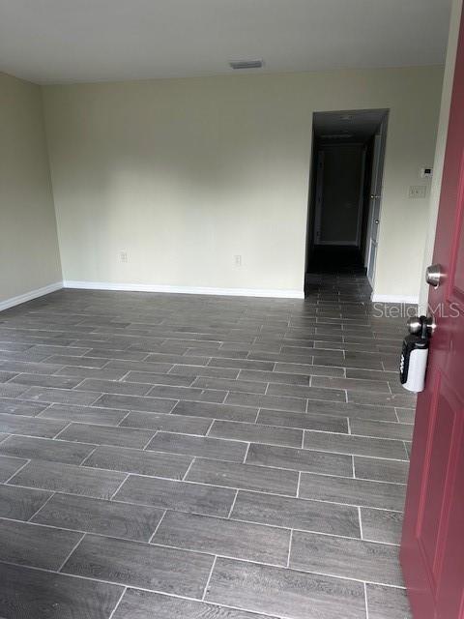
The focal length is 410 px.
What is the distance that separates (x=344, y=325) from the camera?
3953 mm

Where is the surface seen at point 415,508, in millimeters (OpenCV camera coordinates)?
(540, 586, 1222)

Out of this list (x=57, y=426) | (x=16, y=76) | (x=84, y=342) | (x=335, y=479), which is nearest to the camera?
(x=335, y=479)

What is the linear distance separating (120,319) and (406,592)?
11.2 ft

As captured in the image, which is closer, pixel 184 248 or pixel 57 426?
pixel 57 426

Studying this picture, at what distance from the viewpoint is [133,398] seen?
2568 millimetres

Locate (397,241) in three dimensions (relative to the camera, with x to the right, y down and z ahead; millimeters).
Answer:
(1830, -752, 4574)

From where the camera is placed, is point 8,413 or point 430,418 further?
point 8,413

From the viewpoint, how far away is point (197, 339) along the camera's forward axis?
361 cm

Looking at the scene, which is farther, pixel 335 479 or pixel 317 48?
pixel 317 48

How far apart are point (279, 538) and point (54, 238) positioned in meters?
4.85

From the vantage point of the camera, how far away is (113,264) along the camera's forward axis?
5355mm

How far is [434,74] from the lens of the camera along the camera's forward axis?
13.3ft

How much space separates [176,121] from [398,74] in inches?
94.2

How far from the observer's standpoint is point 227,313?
437cm

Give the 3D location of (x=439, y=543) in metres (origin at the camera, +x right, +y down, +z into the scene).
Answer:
(0.51, 0.57, 1.02)

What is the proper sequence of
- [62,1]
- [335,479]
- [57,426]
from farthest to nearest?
[62,1] > [57,426] > [335,479]

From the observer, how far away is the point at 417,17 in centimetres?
301

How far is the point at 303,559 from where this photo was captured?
1432 millimetres

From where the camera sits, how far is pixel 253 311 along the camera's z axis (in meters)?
4.44

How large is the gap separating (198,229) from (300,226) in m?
1.21

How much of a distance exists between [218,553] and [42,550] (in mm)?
630

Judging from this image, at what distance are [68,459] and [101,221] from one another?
382 centimetres
